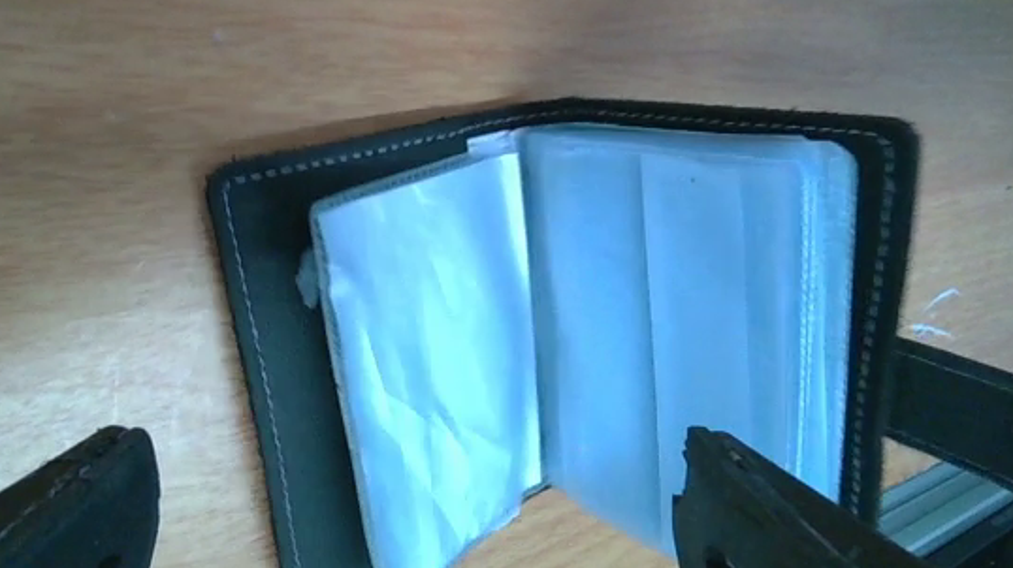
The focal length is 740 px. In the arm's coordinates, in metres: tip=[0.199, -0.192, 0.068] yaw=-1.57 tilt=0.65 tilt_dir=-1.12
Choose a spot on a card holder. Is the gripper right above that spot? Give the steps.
Card holder: at (262, 196)
Where the gripper would land: (251, 339)
Error right in the image ≈ 0.003 m
Error up in the image ≈ 0.028 m
Image right, in the arm's axes = (cos(yaw), sin(yaw)) = (cos(-1.57), sin(-1.57)) = (0.001, -1.000)
Image up, in the arm's axes = (-sin(yaw), cos(yaw)) = (1.000, 0.001)
Move = error right * image right + error up * image up = 0.003 * (0.001, -1.000) + 0.028 * (1.000, 0.001) = (0.028, -0.003) m
Goal = tip + move = (0.199, -0.192) + (0.028, -0.003) = (0.227, -0.195) m
Distance to move = sqrt(0.028^2 + (-0.003)^2) = 0.028 m
Lined up (within 0.02 m)? 0.028 >= 0.02, so no
